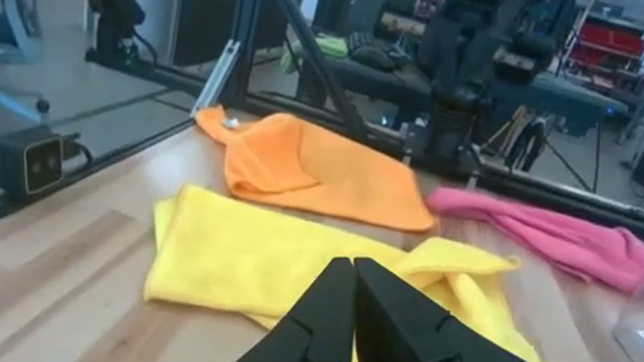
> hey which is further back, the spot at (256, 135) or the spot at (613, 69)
The spot at (613, 69)
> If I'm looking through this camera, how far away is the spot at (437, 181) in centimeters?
About 71.3 cm
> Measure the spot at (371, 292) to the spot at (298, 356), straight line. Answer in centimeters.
About 2.7 cm
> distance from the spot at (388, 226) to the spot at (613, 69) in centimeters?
About 536.2 cm
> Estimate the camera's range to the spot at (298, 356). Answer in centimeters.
About 6.0 cm
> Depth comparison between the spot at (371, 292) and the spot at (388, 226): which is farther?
The spot at (388, 226)
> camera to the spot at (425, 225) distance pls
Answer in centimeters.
About 54.8 cm
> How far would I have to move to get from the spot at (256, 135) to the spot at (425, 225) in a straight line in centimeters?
About 23.4 cm
